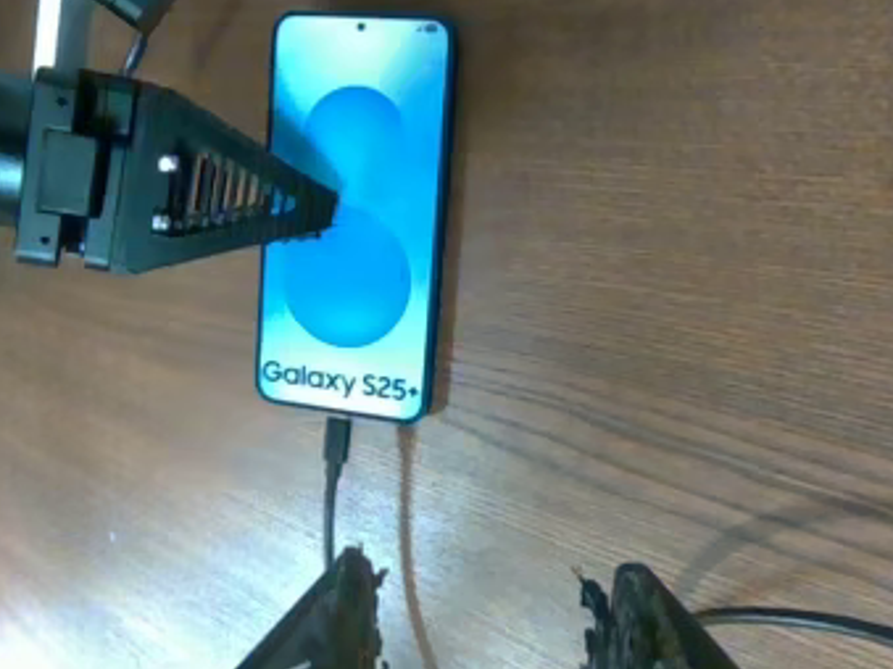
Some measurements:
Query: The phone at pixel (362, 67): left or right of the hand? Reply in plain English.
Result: The phone lies to the gripper's left.
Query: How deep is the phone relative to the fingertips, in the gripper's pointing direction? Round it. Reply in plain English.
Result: The phone lies ahead of the gripper tips, along the gripper axis, by 27 centimeters.
